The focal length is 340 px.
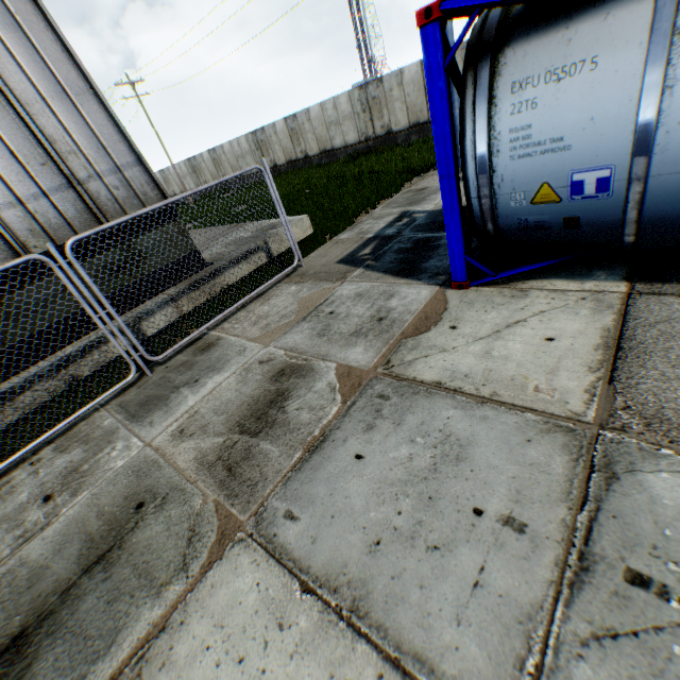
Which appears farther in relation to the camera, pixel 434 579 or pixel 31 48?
pixel 31 48

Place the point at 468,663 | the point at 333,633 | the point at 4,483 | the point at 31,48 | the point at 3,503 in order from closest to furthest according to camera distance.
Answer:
the point at 468,663 < the point at 333,633 < the point at 3,503 < the point at 4,483 < the point at 31,48

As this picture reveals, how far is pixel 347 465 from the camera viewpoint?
293 centimetres

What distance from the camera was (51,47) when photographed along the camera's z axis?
6.31 metres

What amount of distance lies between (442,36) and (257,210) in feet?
42.2

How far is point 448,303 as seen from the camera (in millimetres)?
4562

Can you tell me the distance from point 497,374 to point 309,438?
192cm

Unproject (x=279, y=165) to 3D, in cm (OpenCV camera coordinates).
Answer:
(-487, -1419, 2761)

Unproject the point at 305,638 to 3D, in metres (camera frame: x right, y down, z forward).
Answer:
(-0.21, 1.77, 2.02)

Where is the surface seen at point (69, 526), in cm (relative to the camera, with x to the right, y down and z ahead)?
(-263, 181, 330)

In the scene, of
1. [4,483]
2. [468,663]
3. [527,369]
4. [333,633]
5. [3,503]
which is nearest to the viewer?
[468,663]

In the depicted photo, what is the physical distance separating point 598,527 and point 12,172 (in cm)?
912

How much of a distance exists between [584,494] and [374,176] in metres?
13.7

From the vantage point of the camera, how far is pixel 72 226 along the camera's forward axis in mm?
6414

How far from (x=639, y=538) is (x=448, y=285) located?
359cm

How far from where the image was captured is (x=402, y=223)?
26.2 feet

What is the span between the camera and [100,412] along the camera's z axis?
194 inches

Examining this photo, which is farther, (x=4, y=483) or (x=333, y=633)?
(x=4, y=483)

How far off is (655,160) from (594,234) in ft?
2.71

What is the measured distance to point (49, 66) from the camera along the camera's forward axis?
6.28 m

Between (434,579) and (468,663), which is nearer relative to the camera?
(468,663)

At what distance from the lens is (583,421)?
8.60 ft

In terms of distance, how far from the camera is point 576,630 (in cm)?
172
